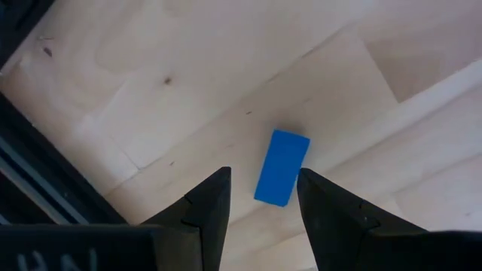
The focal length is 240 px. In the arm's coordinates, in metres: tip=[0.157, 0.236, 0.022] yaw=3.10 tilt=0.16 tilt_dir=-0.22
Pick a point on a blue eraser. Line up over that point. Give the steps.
Blue eraser: at (288, 145)
Going straight down, the gripper lands at: (268, 160)
Offset right in the picture ≈ 0.010 m
Offset up in the picture ≈ 0.008 m
Picture right, in the arm's axes = (cos(yaw), sin(yaw)) = (cos(3.10), sin(3.10)) = (-0.999, 0.042)
Picture up, in the arm's axes = (-sin(yaw), cos(yaw)) = (-0.042, -0.999)
Move = offset right × picture right + offset up × picture up = 0.010 × (-0.999, 0.042) + 0.008 × (-0.042, -0.999) = (-0.010, -0.008) m
Goal = tip + move = (0.157, 0.236) + (-0.010, -0.008) = (0.147, 0.228) m
Length of the move = √((-0.010)² + (-0.008)²) = 0.013 m
Lined up before the move (within 0.02 m)? 0.013 < 0.02, so yes
